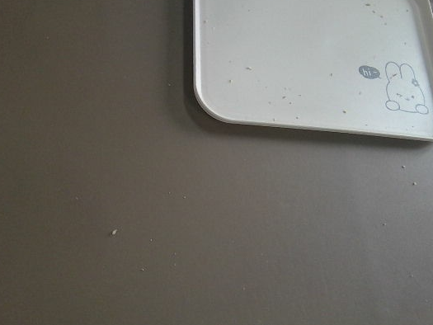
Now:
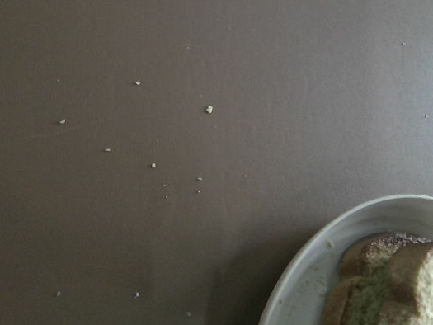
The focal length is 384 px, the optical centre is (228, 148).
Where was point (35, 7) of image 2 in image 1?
[147, 296]
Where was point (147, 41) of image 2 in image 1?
[219, 293]
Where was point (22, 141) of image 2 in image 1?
out of view
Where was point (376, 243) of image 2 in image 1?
out of view
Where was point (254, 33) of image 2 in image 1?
[284, 258]
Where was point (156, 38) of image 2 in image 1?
[224, 288]
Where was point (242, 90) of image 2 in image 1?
[286, 305]
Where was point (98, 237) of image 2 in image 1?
out of view
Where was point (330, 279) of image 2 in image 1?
out of view
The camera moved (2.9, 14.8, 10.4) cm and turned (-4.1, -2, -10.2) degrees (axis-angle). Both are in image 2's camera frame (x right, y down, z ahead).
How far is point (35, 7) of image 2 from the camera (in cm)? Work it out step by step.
Same point in image 1: (147, 296)
Lens distortion: small
With the camera's turn undone = (147, 296) rotated by (4.1, 2, 10.2) degrees = (141, 250)
Shift in y = 250 - 7 = 243 px
Pixels from centre = 250 - 148 = 102 px
Depth = (focal length × move down - pixels from centre × move ahead) / shift = (384 × 14.8 - 102 × 10.4) / 243 = (5683.2 - 1060.8) / 243 = 4622.4 / 243 = 19.0 cm
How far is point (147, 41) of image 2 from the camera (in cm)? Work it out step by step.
Same point in image 1: (219, 293)
Lens distortion: small
With the camera's turn undone = (219, 293) rotated by (4.1, 2, 10.2) degrees = (210, 260)
Shift in y = 260 - 41 = 219 px
Pixels from centre = 260 - 148 = 112 px
Depth = (focal length × move down - pixels from centre × move ahead) / shift = (384 × 14.8 - 112 × 10.4) / 219 = (5683.2 - 1164.8) / 219 = 4518.4 / 219 = 20.6 cm
